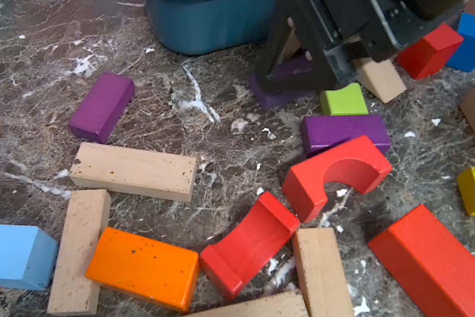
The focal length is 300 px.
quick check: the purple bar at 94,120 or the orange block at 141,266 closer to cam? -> orange block
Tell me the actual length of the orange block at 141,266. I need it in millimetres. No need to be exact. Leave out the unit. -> 60
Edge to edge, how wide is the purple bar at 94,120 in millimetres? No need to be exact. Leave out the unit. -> 32
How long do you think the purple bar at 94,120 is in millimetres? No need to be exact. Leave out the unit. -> 61
